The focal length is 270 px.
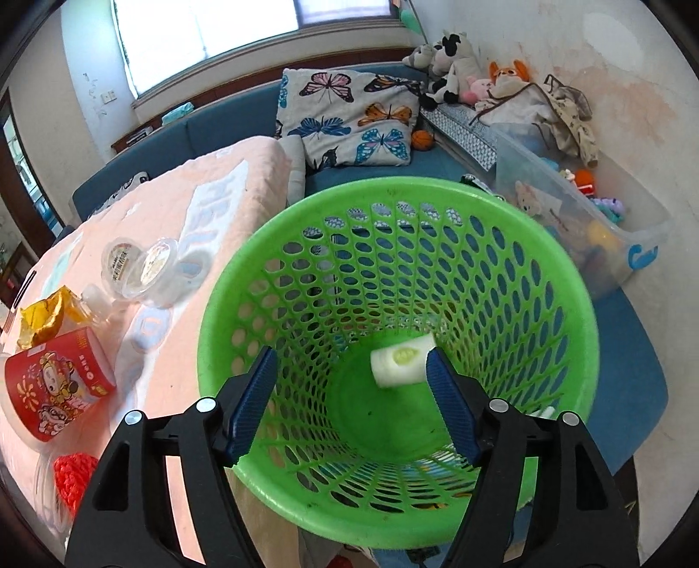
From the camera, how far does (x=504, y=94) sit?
1.935ft

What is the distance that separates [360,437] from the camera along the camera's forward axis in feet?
1.02

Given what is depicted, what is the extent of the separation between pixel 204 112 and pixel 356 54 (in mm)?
829

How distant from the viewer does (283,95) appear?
893 millimetres

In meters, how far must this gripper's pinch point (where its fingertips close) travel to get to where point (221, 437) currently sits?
0.08

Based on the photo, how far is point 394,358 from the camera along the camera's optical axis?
31.9 cm

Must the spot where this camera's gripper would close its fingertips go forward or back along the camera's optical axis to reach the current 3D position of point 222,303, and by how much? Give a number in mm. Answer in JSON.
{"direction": "forward", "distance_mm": 43}

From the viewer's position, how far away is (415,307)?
0.34 metres

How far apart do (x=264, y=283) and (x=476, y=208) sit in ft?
0.63

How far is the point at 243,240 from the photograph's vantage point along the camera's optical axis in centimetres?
23.8

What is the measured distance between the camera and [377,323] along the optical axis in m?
0.36

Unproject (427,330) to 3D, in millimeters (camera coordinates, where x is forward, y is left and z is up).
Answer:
(356, -104, -67)

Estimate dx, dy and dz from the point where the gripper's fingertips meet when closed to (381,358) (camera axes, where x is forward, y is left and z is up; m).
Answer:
(0.196, -0.035, -0.059)

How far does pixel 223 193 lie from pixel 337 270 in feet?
0.62

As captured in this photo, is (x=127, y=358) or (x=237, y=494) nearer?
(x=237, y=494)

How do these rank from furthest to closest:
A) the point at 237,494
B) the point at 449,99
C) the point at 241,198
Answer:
the point at 449,99 > the point at 241,198 > the point at 237,494

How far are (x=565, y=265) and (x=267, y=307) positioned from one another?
0.782ft

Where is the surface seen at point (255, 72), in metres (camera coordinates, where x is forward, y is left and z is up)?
(1.034, 0.515, 1.109)

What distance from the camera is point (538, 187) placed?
0.43 m

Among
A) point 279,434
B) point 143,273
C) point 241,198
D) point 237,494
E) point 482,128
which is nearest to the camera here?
point 237,494

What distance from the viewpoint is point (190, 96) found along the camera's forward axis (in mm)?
1300

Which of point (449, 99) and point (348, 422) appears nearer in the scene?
point (348, 422)

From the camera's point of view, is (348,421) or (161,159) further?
(161,159)

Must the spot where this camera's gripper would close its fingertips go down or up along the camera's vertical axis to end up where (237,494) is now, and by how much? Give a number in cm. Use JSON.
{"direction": "down", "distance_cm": 8.7}

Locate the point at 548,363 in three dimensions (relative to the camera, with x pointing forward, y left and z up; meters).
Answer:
(0.152, -0.143, -0.060)

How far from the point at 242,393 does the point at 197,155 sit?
1355 millimetres

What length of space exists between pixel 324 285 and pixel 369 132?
0.85 m
